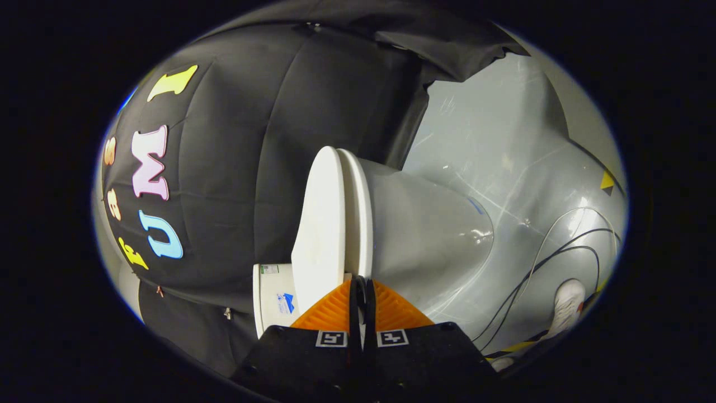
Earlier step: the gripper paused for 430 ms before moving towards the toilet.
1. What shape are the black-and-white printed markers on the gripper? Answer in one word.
Square
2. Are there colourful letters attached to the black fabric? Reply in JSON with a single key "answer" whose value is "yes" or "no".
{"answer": "yes"}
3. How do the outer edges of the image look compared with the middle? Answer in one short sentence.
The outer edges are black, surrounding a rounded fisheye view.
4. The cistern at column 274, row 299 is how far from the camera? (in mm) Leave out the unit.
435
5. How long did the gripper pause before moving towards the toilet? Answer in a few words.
430 ms
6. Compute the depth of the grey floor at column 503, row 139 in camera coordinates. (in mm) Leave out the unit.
362
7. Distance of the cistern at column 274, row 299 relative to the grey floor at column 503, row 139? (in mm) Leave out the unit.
840
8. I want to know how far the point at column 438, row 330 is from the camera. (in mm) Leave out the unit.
63
